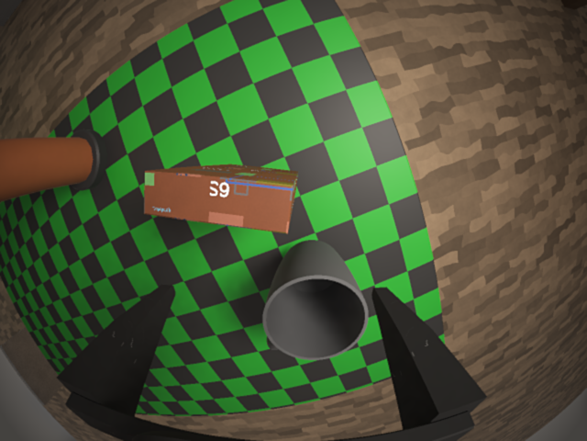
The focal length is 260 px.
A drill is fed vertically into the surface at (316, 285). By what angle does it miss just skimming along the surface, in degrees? approximately 90°
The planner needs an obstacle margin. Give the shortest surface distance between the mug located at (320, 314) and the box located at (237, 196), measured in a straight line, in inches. approximately 2.0 inches
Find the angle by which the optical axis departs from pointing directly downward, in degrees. approximately 13°
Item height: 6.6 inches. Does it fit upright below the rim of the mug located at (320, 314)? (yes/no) no
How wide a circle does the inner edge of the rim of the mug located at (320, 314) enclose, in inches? approximately 3.3 inches
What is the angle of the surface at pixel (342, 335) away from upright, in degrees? approximately 1°
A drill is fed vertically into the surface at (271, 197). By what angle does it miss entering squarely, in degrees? approximately 0°
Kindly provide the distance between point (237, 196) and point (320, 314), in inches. approximately 8.0 inches
